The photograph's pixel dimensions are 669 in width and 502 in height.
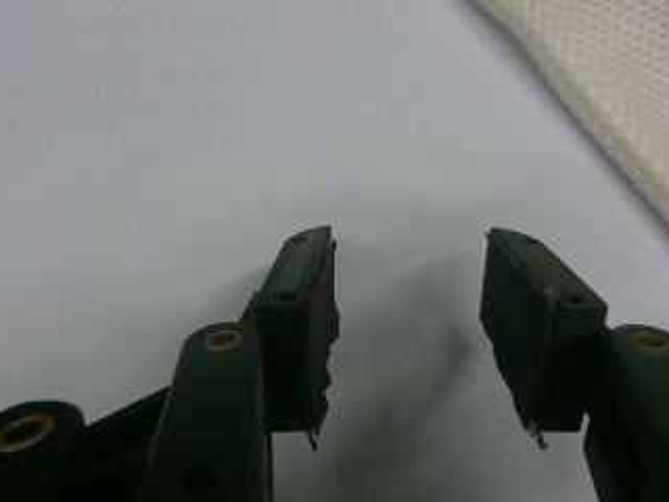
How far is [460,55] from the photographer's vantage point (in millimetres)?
161

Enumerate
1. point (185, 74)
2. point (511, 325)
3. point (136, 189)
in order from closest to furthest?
1. point (511, 325)
2. point (136, 189)
3. point (185, 74)

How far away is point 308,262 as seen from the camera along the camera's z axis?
0.086m

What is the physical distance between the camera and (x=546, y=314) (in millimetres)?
71

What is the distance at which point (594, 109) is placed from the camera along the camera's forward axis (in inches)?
5.57

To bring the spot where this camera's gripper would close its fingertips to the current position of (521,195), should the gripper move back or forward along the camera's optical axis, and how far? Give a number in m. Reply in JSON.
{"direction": "forward", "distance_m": 0.021}

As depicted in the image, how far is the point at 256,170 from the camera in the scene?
143 millimetres

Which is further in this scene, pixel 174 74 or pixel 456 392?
pixel 174 74

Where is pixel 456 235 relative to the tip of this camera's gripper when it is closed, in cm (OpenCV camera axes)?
(1.7, -1.2, 1.7)

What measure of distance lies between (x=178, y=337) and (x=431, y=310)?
0.217ft

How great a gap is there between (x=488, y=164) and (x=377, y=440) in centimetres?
8.8

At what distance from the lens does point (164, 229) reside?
0.135m

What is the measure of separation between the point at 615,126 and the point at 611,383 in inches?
4.26

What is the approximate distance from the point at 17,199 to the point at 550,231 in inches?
6.24

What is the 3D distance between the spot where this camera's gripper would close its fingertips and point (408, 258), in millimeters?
15

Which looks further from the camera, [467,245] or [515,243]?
[467,245]

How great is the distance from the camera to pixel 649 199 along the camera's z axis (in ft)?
0.426

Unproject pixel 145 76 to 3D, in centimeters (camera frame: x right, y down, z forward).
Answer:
(-6.6, -6.1, 16.4)

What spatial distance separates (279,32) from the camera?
171 mm

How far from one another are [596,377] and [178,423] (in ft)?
0.199

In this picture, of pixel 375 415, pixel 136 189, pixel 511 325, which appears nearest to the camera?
pixel 511 325

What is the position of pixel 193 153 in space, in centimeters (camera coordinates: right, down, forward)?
(-4.4, -3.1, 14.7)

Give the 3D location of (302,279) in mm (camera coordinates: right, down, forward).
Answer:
(-5, 5, 80)

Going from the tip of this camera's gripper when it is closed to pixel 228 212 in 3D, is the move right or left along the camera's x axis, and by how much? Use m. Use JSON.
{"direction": "left", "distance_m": 0.049}

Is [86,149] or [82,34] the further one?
[82,34]

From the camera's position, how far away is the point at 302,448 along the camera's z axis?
0.349 feet

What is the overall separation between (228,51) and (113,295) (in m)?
0.097
